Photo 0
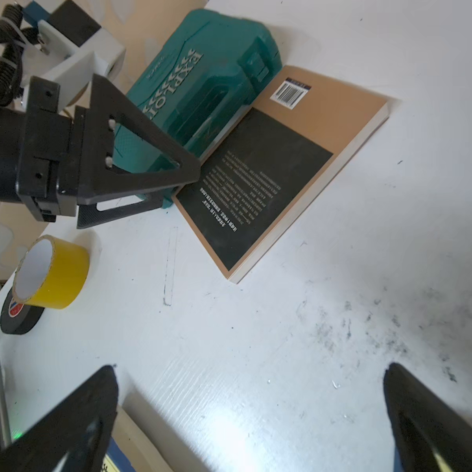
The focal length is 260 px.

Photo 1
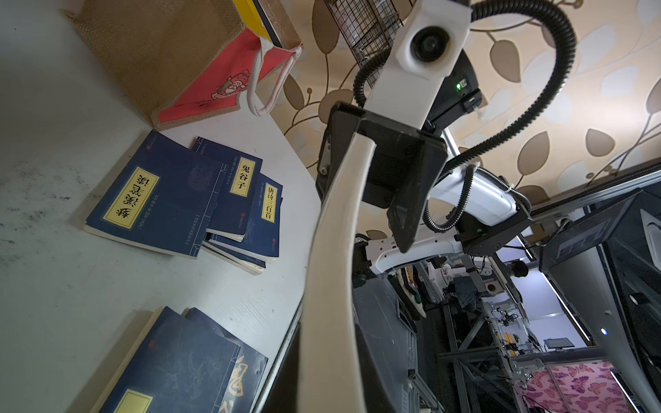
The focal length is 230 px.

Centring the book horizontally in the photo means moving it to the right.
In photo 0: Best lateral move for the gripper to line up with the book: right.
